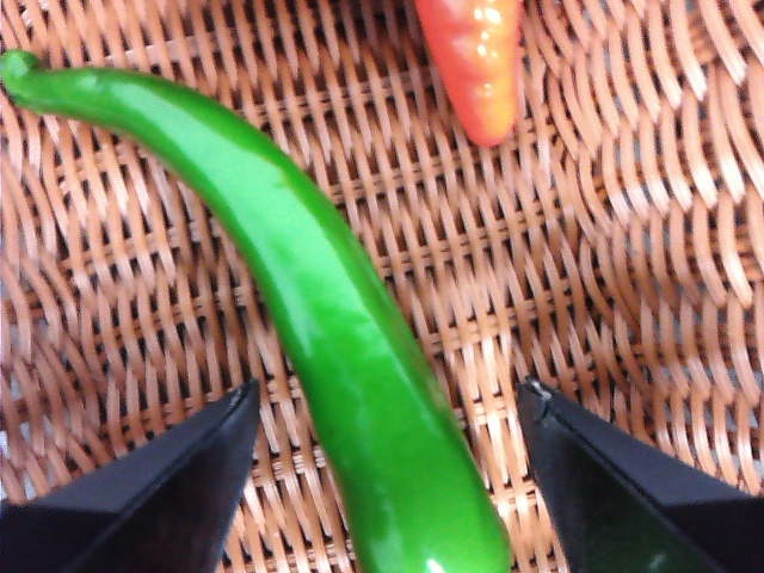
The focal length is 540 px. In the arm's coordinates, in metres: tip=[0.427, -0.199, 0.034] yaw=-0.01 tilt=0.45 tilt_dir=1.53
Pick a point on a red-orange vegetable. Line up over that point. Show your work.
Red-orange vegetable: at (478, 60)
Spot straight below the gripper: (390, 396)
Gap right in the image ≈ 0.021 m
Gap up in the image ≈ 0.078 m
Image right, in the arm's axes = (cos(yaw), sin(yaw)) = (cos(-0.01), sin(-0.01)) = (1.000, -0.010)
Image up, in the arm's axes = (-sin(yaw), cos(yaw)) = (0.010, 1.000)
Move = gap right * image right + gap up * image up = 0.021 * (1.000, -0.010) + 0.078 * (0.010, 1.000) = (0.022, 0.078) m
New position = tip + move = (0.427, -0.199) + (0.022, 0.078) = (0.449, -0.121) m
Length of the move = sqrt(0.022^2 + 0.078^2) = 0.081 m
Lined up before moving (within 0.02 m)? 0.081 >= 0.02, so no
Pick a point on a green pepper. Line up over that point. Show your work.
Green pepper: at (322, 310)
Spot straight below the gripper: (390, 396)
Gap right in the image ≈ -0.014 m
Gap up in the image ≈ 0.020 m
Image right, in the arm's axes = (cos(yaw), sin(yaw)) = (cos(-0.01), sin(-0.01)) = (1.000, -0.010)
Image up, in the arm's axes = (-sin(yaw), cos(yaw)) = (0.010, 1.000)
Move = gap right * image right + gap up * image up = -0.014 * (1.000, -0.010) + 0.020 * (0.010, 1.000) = (-0.014, 0.020) m
New position = tip + move = (0.427, -0.199) + (-0.014, 0.020) = (0.413, -0.179) m
Length of the move = sqrt((-0.014)^2 + 0.020^2) = 0.024 m
Lined up before moving (within 0.02 m)? 0.024 >= 0.02, so no
